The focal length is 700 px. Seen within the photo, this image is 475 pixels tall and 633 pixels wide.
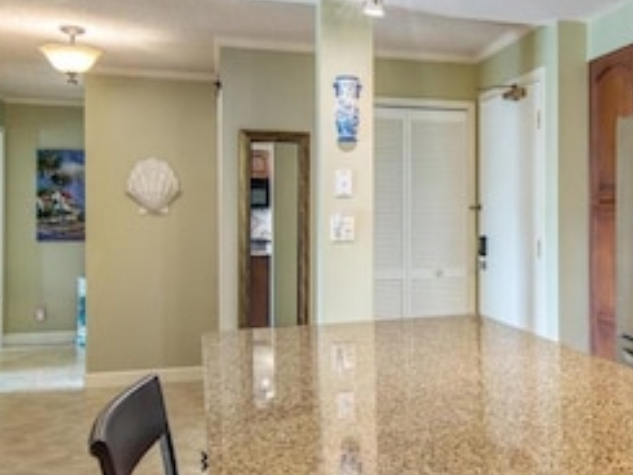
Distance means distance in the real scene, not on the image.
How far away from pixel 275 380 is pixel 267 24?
3022 mm

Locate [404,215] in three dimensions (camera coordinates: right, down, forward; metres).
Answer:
(0.62, -0.15, 4.68)

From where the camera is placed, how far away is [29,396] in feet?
18.2

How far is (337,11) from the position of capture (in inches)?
136

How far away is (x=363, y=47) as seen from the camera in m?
3.49

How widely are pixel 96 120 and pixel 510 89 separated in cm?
318

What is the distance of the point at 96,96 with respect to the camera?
5.68 meters

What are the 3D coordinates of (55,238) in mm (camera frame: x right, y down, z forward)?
(-2371, -12, 7348)

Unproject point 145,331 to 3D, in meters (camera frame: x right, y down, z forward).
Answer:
(-1.21, 0.70, 5.72)

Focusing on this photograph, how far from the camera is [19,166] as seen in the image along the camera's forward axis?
7.25 metres

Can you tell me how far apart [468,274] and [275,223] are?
4.49ft

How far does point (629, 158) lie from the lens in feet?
9.76

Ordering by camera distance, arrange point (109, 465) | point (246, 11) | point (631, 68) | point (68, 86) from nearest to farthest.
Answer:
1. point (109, 465)
2. point (631, 68)
3. point (246, 11)
4. point (68, 86)

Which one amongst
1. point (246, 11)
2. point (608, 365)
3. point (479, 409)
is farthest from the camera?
point (246, 11)

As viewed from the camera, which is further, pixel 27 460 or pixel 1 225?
pixel 1 225

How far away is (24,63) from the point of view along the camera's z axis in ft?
18.5

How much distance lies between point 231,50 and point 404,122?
4.03ft

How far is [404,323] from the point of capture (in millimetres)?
2463

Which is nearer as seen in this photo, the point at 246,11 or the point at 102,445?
the point at 102,445

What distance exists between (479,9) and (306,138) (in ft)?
5.73

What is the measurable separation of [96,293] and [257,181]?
5.30 feet

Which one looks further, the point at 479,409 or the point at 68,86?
the point at 68,86

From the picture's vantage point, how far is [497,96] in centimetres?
439
